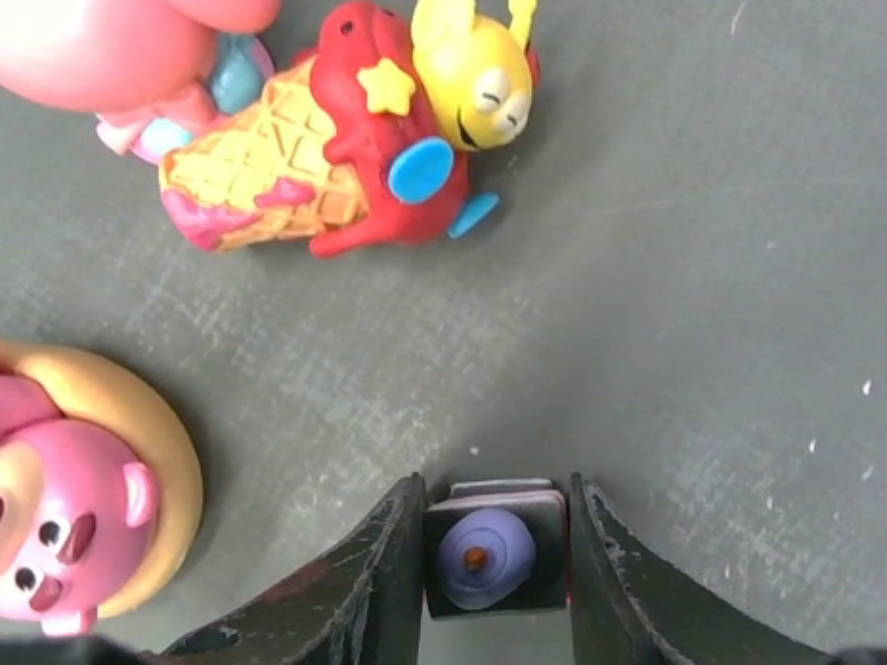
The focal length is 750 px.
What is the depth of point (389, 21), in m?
0.120
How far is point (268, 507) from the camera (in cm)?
15.8
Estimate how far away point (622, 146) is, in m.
0.152
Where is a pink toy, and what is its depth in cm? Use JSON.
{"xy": [127, 25], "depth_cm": 11.2}
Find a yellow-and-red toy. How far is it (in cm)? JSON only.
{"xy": [348, 157], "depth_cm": 11.9}
